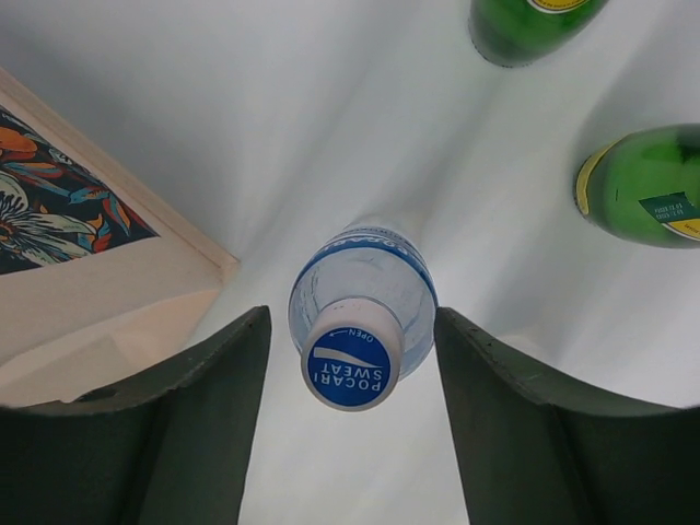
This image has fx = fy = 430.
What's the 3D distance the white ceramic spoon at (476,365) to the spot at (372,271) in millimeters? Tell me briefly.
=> I can't find the white ceramic spoon in this picture.
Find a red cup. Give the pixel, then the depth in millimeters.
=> I don't see any red cup in this image.
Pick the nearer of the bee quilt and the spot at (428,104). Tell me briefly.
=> This photo doesn't show any bee quilt.
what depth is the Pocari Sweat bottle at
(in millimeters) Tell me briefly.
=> The z-distance from the camera to the Pocari Sweat bottle is 123 millimeters.
